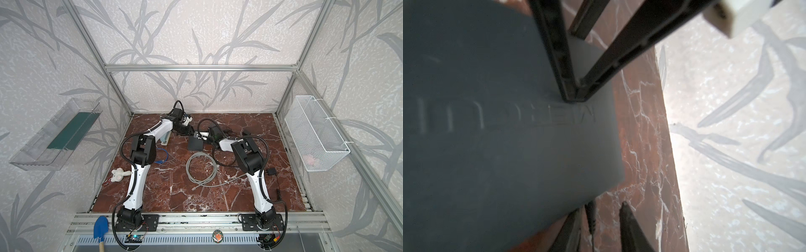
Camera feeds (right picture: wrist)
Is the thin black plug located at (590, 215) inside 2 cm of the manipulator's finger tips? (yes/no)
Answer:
Yes.
